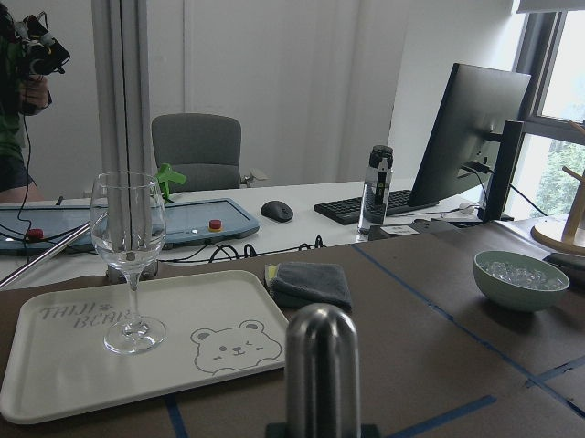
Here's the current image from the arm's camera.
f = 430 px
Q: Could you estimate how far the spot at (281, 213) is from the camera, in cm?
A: Approx. 118.0 cm
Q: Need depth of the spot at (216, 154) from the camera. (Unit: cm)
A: Approx. 212.7 cm
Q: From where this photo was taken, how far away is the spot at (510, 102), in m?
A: Approx. 1.095 m
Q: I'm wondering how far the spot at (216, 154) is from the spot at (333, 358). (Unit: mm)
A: Approx. 2086 mm
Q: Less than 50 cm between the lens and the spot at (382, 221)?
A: Nope
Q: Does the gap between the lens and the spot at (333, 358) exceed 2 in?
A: Yep
